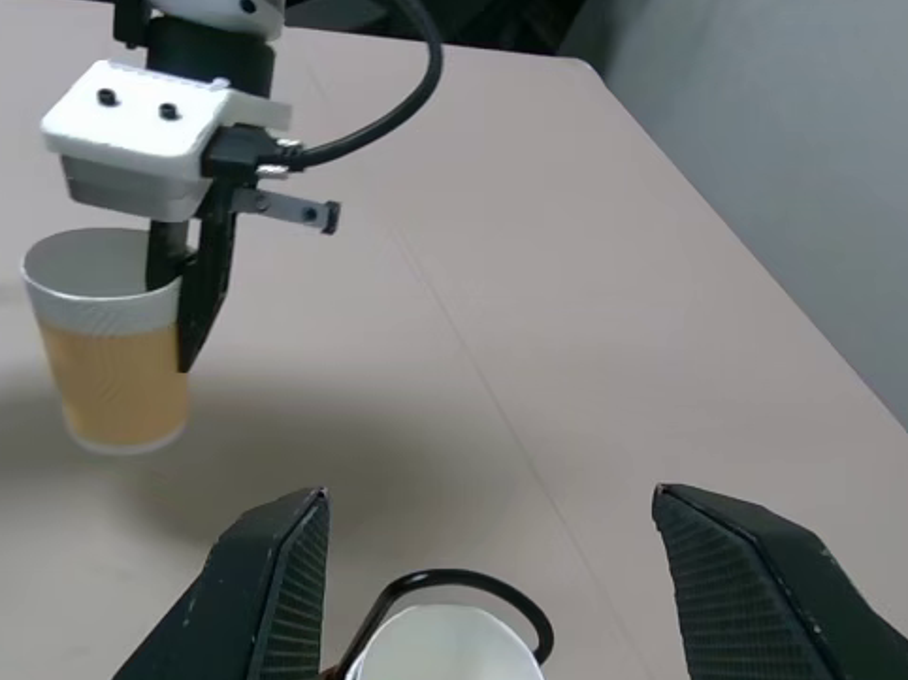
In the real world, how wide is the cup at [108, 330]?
5.6cm

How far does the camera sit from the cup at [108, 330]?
29.1cm

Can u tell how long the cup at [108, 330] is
9.9cm

